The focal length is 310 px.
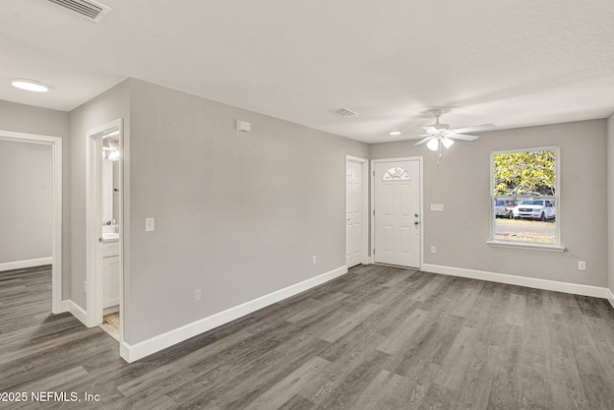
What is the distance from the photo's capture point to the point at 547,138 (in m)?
4.65

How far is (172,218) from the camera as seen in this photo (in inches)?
120

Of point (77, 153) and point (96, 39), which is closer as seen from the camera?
point (96, 39)

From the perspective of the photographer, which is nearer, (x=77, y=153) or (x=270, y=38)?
(x=270, y=38)

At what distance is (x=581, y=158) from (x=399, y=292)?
10.6 feet

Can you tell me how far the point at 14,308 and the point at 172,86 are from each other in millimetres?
3642

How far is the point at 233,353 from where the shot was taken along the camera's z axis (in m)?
2.87

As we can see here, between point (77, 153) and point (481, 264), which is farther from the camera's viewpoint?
point (481, 264)

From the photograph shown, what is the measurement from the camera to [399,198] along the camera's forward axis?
6.10 meters

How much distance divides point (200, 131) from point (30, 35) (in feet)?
4.78

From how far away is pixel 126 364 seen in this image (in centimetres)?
269

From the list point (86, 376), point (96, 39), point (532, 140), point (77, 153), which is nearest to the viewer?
point (96, 39)

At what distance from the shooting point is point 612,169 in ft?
13.0

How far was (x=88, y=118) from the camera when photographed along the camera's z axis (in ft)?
11.2

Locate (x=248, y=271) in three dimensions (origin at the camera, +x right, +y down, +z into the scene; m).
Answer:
(-0.73, 0.83, 3.84)

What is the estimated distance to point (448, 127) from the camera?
3.71 m

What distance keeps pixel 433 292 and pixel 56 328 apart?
481cm

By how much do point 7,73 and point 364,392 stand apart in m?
3.94

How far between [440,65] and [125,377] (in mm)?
3606

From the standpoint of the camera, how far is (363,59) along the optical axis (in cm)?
242

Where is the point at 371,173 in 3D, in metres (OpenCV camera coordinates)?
(1.34, -0.65, 6.41)

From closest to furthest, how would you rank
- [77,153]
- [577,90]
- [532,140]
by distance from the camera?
[577,90] < [77,153] < [532,140]

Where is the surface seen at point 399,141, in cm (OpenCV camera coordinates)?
(181, -124, 601)
